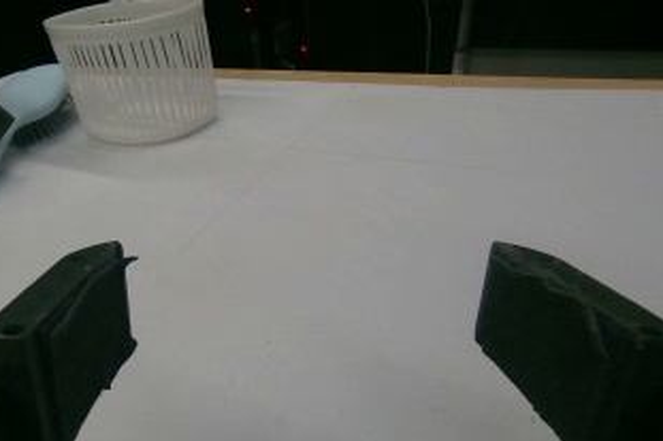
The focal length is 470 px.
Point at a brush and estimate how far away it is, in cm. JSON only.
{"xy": [33, 96], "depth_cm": 40.8}
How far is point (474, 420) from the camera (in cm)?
15.5
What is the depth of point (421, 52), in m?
1.621
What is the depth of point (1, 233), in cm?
29.2
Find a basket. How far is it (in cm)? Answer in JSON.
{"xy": [128, 45], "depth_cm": 32.5}
